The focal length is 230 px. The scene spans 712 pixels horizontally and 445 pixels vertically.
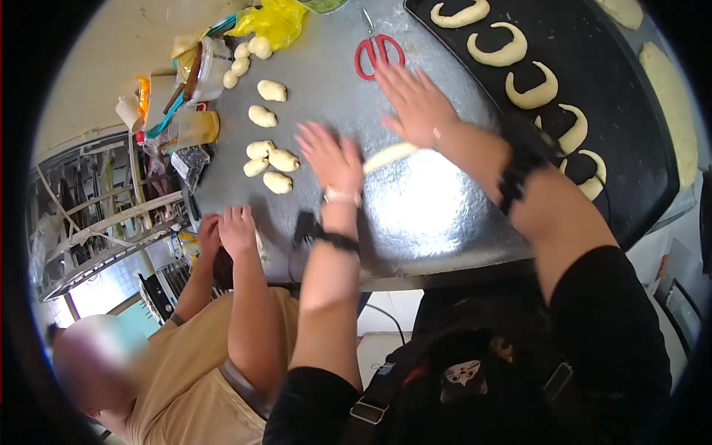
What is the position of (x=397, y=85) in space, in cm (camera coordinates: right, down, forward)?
(3.9, -20.6, 29.9)

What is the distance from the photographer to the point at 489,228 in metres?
0.363

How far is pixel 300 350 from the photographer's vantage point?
0.268 metres

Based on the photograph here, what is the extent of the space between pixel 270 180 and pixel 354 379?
1.385 ft

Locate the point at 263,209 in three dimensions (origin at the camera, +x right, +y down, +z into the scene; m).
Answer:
(-0.273, -0.034, 0.532)

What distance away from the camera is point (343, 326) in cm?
30.7

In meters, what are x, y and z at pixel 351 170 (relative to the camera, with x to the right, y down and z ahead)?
(-0.035, -0.089, 0.380)

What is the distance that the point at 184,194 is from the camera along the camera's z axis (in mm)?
723

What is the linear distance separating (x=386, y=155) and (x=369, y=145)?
3.7cm

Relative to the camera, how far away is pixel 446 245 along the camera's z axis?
0.405 m

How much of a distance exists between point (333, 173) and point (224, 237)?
300mm

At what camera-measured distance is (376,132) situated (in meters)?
0.379

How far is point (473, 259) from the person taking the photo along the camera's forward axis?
383mm

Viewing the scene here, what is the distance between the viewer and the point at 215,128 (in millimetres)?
508

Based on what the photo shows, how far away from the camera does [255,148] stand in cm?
45.5

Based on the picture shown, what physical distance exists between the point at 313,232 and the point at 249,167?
0.279 m
